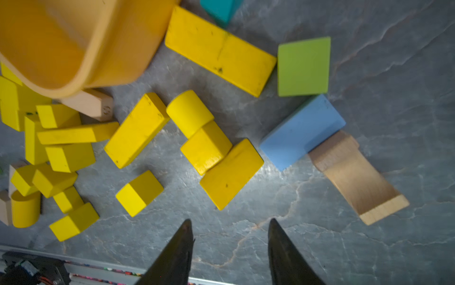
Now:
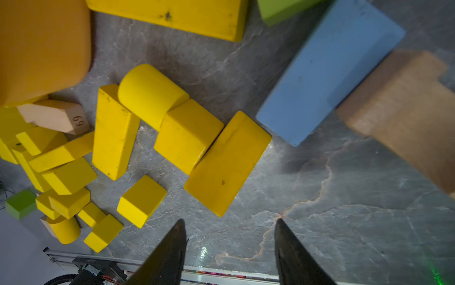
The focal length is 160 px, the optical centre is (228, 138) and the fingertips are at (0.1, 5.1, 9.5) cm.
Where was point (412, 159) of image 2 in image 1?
[345, 194]
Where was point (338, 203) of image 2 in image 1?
[300, 221]
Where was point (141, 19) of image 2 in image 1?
[201, 65]
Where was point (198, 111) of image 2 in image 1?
[218, 131]
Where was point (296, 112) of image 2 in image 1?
[285, 149]
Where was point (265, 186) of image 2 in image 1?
[250, 199]
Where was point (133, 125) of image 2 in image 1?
[159, 127]
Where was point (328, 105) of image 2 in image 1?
[304, 149]
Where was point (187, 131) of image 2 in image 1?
[212, 143]
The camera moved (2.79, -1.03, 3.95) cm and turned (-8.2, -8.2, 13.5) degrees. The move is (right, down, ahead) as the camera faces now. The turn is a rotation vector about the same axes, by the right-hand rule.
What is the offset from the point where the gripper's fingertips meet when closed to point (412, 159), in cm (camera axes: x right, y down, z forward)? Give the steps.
Same point in image 1: (345, 194)
Lens distortion: small, but non-square pixels can throw off triangulation
Depth ≈ 7.6 cm
Right of the camera = (x - centre x) * depth / focal length = (412 - 228) * 7.6 / 160 = 8.7 cm
Down from the camera = (y - centre y) * depth / focal length = (159 - 138) * 7.6 / 160 = 1.0 cm
From the fingertips = (right, down, depth) - fingertips = (8.7, 1.0, 7.6) - (0.1, 5.1, 9.5) = (8.6, -4.1, -1.9) cm
Between the fingers? no
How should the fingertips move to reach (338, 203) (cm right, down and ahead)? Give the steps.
Same point in image 1: (300, 221)
Lens distortion: small, but non-square pixels can throw off triangulation
Depth ≈ 11.5 cm
Right of the camera ≈ 7.9 cm
Down from the camera ≈ 4.4 cm
From the fingertips = (right, down, depth) - fingertips = (7.9, 4.4, 11.5) - (0.1, 5.1, 9.5) = (7.8, -0.7, 2.0) cm
Between the fingers? no
